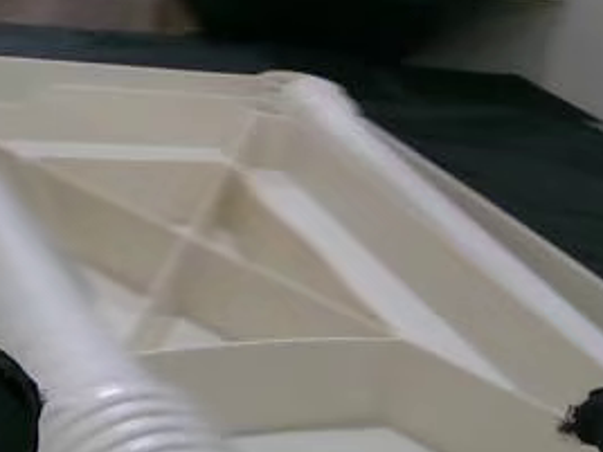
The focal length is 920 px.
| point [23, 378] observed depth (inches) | 3.8 |
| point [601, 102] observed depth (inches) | 34.7 |
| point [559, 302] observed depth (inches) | 13.5 |
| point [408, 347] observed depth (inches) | 11.3 |
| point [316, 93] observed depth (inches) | 21.5 |
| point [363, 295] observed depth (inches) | 14.4 |
